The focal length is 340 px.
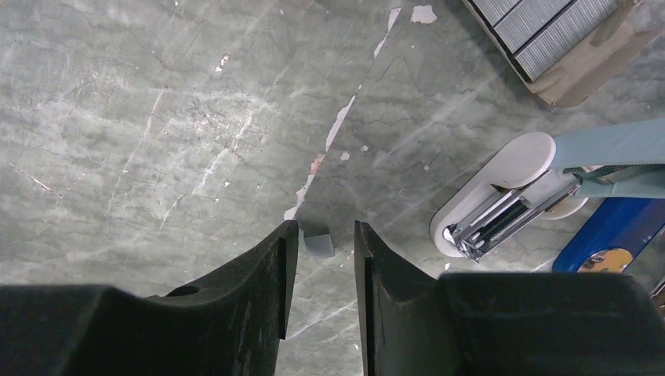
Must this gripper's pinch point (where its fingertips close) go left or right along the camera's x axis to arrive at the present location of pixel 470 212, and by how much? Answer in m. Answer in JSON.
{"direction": "right", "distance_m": 0.063}

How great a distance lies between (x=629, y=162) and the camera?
0.100 meters

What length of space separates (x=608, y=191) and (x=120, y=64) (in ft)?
0.598

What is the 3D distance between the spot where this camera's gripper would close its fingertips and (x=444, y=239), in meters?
0.058

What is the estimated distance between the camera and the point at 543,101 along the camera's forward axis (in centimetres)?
13.7

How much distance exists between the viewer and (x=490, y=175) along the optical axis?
14.2cm

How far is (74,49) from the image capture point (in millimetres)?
120

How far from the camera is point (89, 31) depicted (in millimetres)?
117

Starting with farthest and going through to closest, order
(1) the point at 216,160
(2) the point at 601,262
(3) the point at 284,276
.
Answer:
(2) the point at 601,262
(1) the point at 216,160
(3) the point at 284,276

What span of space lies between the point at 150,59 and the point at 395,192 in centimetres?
11.0

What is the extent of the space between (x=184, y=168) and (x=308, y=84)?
2.50 inches

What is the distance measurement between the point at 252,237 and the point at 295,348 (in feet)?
0.269

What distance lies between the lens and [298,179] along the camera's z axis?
5.82 inches

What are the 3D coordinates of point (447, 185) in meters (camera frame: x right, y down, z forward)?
(0.049, 0.000, 0.153)

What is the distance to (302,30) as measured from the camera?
0.121m

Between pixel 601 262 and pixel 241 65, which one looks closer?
pixel 241 65

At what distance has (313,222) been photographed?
159 mm

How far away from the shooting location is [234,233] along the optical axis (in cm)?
15.9

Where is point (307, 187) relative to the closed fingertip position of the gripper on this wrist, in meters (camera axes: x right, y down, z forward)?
(-0.008, -0.018, 0.001)

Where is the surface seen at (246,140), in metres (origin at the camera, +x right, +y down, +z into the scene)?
(-0.037, -0.019, 0.139)

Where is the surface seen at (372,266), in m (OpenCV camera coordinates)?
(0.009, 0.022, 0.092)

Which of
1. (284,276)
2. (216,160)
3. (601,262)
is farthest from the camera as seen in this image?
(601,262)

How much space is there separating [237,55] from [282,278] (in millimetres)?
82

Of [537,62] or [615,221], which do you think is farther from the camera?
[615,221]

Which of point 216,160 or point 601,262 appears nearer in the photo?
point 216,160

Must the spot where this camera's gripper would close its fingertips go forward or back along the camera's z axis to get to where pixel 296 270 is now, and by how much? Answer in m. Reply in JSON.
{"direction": "forward", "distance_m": 0.022}

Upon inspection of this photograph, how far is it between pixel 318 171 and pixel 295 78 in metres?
0.040
